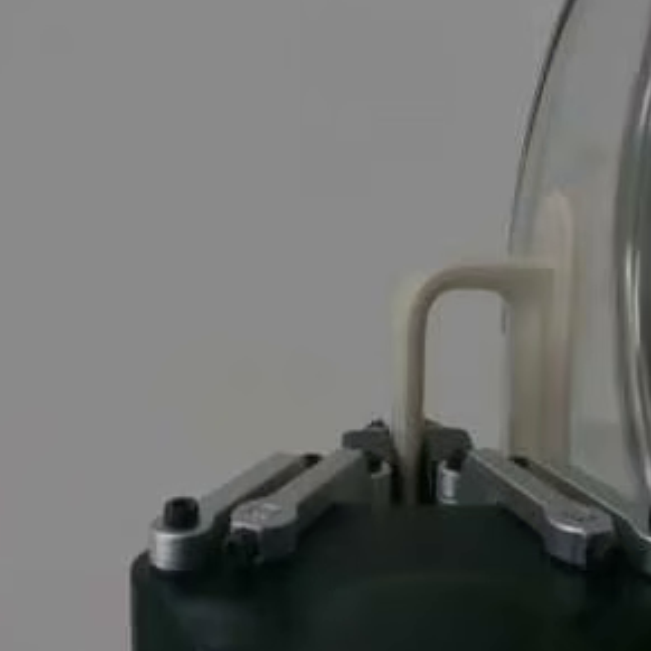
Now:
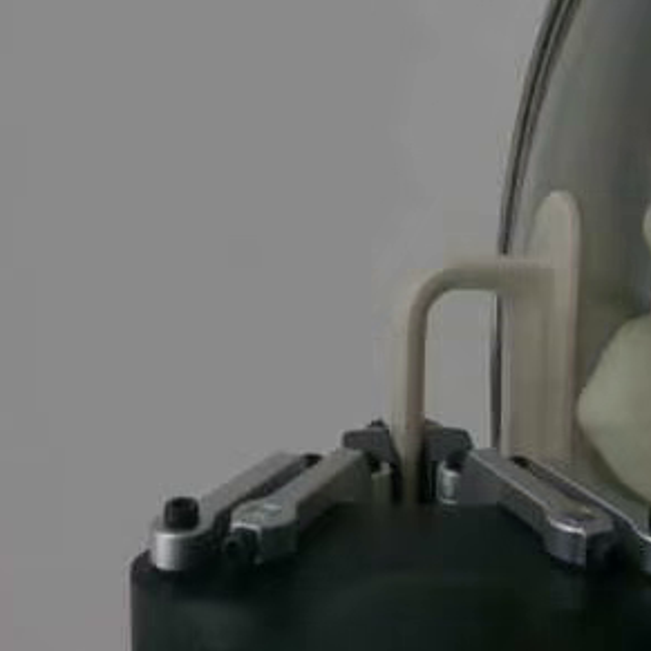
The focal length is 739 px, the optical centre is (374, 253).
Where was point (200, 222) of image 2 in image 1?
[293, 108]
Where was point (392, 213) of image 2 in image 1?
[485, 110]
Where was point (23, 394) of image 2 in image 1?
[111, 268]
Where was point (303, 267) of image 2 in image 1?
[393, 158]
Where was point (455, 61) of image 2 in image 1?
out of view
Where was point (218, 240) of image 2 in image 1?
[310, 127]
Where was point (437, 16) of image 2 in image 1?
out of view
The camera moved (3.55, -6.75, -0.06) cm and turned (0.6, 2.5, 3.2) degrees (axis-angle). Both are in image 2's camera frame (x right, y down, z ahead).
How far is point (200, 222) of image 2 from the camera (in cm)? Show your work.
Same point in image 1: (293, 108)
Lens distortion: small
Without the rotation = (293, 108) rotated by (-0.6, -2.5, -3.2) degrees = (253, 121)
Shift in y = 121 − 222 = -101 px
Pixels from centre = 121 − 253 = -132 px
Depth = (focal length × move down − pixels from centre × move ahead) ÷ shift = (739 × (-6.75) − (-132) × (-0.06)) ÷ (-101) = (-4988.25 − 7.92) ÷ (-101) = -4996.17 ÷ (-101) = 49.5 cm
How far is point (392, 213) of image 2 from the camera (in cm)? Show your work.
Same point in image 1: (485, 110)
Lens distortion: small
Without the rotation = (485, 110) rotated by (-0.6, -2.5, -3.2) degrees = (444, 114)
Shift in y = 114 − 213 = -99 px
Pixels from centre = 114 − 253 = -139 px
Depth = (focal length × move down − pixels from centre × move ahead) ÷ shift = (739 × (-6.75) − (-139) × (-0.06)) ÷ (-99) = (-4988.25 − 8.34) ÷ (-99) = -4996.59 ÷ (-99) = 50.5 cm
